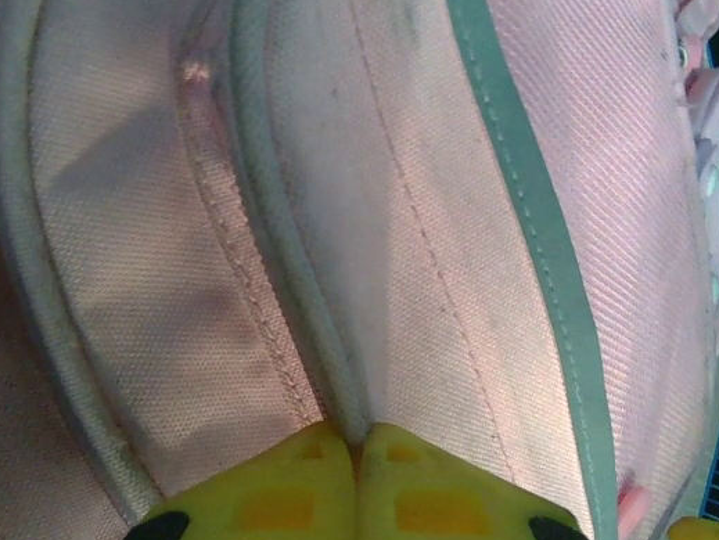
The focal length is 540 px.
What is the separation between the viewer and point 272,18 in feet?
0.25

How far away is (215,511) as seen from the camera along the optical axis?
6.4 centimetres

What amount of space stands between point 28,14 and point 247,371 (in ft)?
0.22

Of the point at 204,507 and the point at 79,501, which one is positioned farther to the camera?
the point at 79,501

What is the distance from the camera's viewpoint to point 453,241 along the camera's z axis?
107 millimetres

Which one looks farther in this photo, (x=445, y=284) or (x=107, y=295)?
(x=445, y=284)

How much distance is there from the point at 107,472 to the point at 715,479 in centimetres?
81.9

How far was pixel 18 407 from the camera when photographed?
0.288 ft

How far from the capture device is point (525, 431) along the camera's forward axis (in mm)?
126

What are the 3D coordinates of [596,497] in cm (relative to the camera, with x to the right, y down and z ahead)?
(6.1, 5.9, 14.0)

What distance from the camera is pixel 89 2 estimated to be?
0.08 m

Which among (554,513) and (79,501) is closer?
(554,513)

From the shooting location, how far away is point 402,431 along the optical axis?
8.7 centimetres

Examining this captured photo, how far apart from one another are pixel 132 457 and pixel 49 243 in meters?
0.04

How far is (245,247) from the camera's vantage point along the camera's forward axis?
9.5 centimetres

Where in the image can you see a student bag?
(460, 205)

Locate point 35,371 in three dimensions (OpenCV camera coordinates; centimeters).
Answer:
(-5.4, 1.7, 8.9)

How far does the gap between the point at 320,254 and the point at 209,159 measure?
26 mm
